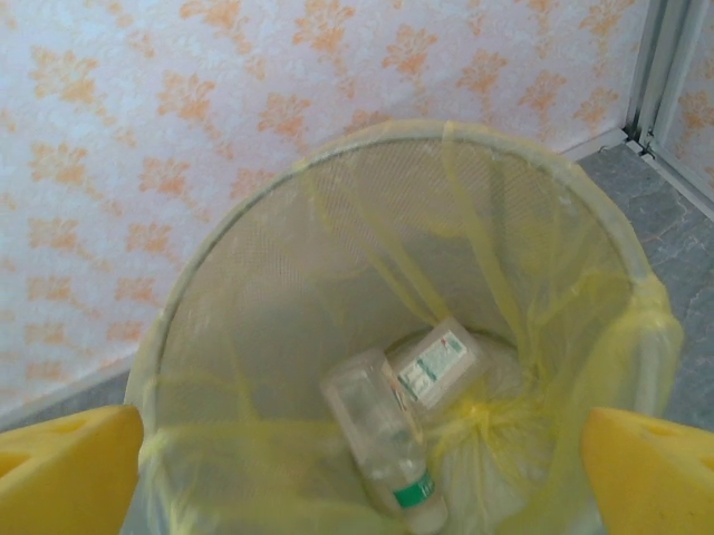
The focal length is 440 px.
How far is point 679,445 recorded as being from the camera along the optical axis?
7.3cm

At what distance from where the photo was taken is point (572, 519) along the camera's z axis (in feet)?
0.520

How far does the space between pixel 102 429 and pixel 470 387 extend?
39.7 cm

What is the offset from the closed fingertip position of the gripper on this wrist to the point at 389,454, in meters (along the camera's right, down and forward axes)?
(0.026, 0.143, 0.314)

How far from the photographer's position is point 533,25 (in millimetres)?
450

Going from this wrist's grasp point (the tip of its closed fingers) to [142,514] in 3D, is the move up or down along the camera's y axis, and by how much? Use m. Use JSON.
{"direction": "down", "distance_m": 0.082}

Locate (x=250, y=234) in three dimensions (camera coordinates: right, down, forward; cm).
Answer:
(-7.9, -2.1, 30.8)

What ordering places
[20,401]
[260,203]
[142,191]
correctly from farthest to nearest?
1. [20,401]
2. [142,191]
3. [260,203]

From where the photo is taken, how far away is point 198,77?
0.395 m

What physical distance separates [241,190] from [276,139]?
76 millimetres

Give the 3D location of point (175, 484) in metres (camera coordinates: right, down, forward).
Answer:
(-0.087, 0.104, 0.203)

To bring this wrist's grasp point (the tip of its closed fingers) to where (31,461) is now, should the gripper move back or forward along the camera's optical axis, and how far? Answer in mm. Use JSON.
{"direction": "back", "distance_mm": 27}

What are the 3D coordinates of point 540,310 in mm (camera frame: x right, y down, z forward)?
(127, 33, 308)

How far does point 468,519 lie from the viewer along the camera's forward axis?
0.392 metres

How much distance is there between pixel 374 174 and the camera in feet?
1.030

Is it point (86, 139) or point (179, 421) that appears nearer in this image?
point (179, 421)

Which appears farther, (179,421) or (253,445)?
(253,445)

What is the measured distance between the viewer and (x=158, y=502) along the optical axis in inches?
7.90

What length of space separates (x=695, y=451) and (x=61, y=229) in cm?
55.8

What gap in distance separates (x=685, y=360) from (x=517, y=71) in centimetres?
34.5

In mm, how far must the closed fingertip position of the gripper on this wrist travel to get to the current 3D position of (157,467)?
164

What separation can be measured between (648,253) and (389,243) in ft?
1.025

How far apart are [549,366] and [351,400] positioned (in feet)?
0.612

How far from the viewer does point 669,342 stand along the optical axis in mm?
169

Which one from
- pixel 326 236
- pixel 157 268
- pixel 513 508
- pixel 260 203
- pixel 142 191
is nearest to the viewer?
pixel 260 203

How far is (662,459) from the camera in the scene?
0.071m

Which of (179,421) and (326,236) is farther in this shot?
(326,236)
